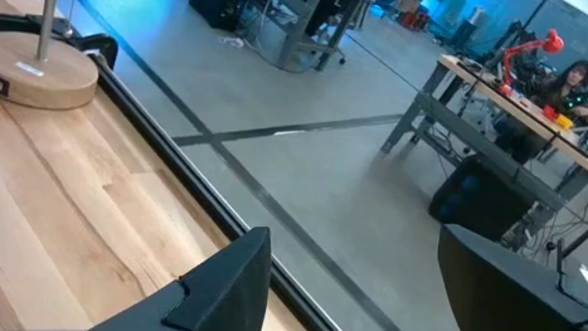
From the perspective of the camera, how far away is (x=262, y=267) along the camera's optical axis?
9.3 cm

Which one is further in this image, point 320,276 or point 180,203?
point 320,276

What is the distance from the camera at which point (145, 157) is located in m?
0.577

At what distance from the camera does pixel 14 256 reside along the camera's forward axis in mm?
391

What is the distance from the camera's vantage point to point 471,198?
2515mm

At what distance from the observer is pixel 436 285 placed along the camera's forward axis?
2144 millimetres

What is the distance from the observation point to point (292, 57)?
3.623 metres

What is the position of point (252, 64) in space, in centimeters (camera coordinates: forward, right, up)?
(337.0, -32.7, 80.9)

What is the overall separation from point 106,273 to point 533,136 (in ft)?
11.222

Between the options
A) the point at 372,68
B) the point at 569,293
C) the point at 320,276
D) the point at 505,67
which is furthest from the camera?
the point at 372,68

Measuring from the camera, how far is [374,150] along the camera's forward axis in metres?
3.116

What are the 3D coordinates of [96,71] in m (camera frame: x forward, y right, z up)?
(0.627, -0.288, 0.138)

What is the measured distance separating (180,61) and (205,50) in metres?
0.363

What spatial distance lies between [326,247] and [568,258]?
7.042 ft

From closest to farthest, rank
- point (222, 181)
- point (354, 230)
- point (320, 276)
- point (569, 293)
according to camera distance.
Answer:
point (569, 293), point (320, 276), point (222, 181), point (354, 230)

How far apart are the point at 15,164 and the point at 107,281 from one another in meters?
0.180

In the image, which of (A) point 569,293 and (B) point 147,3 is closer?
(A) point 569,293

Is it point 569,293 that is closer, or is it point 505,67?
point 569,293

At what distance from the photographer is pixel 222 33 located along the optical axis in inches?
142.57

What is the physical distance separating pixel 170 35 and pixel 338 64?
1.826m

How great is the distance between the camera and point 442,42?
458.0 cm

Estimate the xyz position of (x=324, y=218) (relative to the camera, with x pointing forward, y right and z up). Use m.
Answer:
(2.173, 0.164, -0.281)

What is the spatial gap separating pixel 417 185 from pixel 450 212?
1.294 feet
